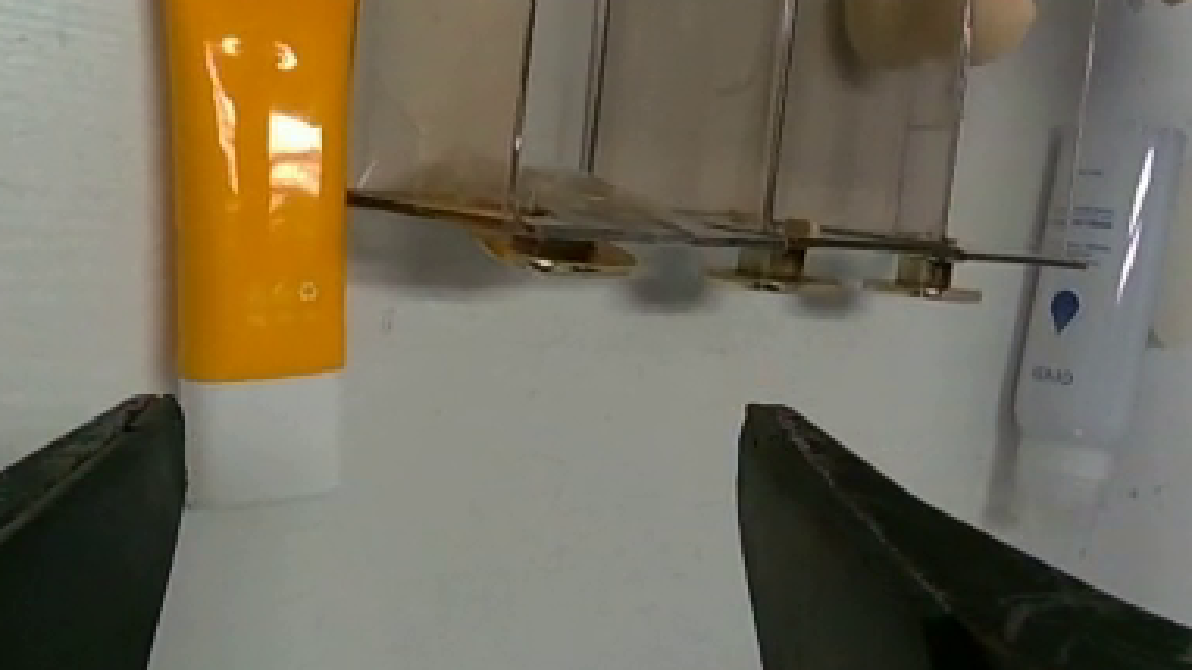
If this photo were rotated 90 degrees counterclockwise, would the white bottle at (1090, 317) end up above or below the orange tube?
a. below
b. above
Answer: b. above
Suppose the orange tube gets nudged to the left in the picture; would it end up more centred?
a. yes
b. no
Answer: b. no
Suppose the image is rotated 180 degrees. Which of the orange tube or the white bottle at (1090, 317) would end up nearer the bottom edge?
a. the white bottle
b. the orange tube
Answer: b. the orange tube
